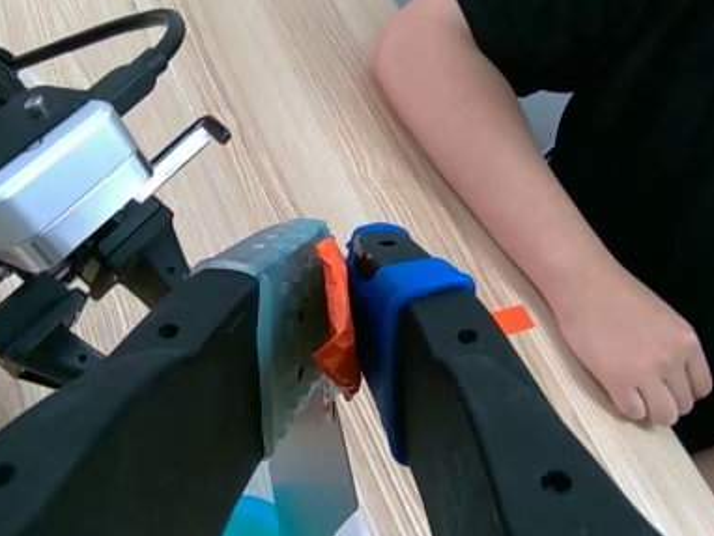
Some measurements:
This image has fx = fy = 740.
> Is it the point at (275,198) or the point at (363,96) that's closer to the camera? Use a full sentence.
In the comparison between the point at (275,198) and the point at (363,96), the closer to the camera is the point at (275,198).
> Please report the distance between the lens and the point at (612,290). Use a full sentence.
In this image, the depth of the point at (612,290) is roughly 0.512 metres.
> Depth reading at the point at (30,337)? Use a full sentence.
The z-distance from the camera to the point at (30,337) is 0.261 metres.
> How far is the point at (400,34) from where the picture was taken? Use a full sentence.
Seen from the camera, the point at (400,34) lies at a depth of 0.595 metres.
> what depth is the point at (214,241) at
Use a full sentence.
Along the camera's viewing axis, the point at (214,241) is 0.485 metres out.
